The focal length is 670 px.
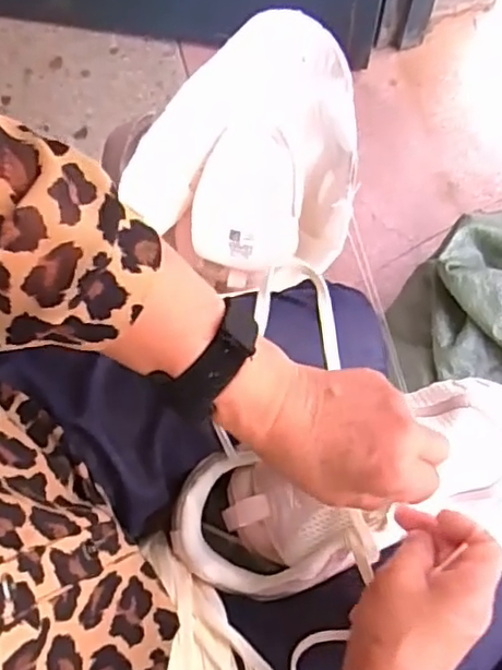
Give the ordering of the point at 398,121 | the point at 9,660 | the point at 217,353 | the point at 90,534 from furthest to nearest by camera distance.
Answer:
the point at 398,121, the point at 90,534, the point at 217,353, the point at 9,660

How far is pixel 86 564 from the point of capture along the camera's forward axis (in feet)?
1.109

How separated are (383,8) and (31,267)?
874mm

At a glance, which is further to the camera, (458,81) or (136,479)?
(458,81)

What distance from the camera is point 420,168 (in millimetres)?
988

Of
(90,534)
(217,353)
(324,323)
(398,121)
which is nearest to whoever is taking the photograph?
(217,353)

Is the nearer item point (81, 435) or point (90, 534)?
point (90, 534)

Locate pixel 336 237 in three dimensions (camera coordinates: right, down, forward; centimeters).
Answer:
(6.9, -7.9, 54.6)

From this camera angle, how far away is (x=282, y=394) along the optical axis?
34.1cm

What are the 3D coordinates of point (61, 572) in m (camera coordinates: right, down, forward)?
(-0.092, 0.115, 0.319)

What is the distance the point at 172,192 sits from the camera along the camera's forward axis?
55.8 cm

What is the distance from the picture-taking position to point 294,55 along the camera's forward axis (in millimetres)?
512

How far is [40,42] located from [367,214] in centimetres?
58.6

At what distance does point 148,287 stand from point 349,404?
4.82 inches

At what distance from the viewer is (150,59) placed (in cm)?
106.0

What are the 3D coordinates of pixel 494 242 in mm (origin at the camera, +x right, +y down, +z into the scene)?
(275, -104, 766)

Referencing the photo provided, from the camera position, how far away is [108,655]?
345 mm

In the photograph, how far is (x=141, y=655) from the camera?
0.353 metres

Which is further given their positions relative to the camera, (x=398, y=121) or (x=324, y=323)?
(x=398, y=121)

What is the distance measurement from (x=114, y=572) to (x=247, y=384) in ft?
0.421

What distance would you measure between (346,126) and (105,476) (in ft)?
1.031

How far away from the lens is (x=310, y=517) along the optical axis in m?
0.429

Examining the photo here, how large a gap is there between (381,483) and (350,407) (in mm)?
41
